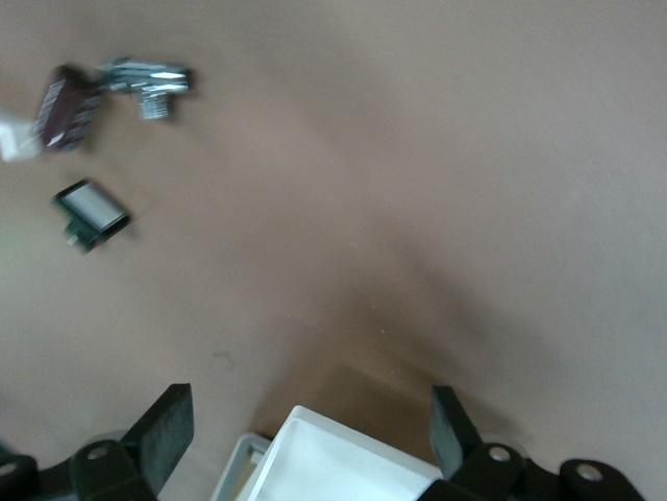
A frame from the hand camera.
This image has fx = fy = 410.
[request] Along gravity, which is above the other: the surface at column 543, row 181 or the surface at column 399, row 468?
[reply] The surface at column 399, row 468.
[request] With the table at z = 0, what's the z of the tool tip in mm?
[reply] About 168 mm.
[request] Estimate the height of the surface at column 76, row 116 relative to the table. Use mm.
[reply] About 21 mm.
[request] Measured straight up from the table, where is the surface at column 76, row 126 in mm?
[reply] About 18 mm.
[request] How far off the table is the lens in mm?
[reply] About 274 mm.
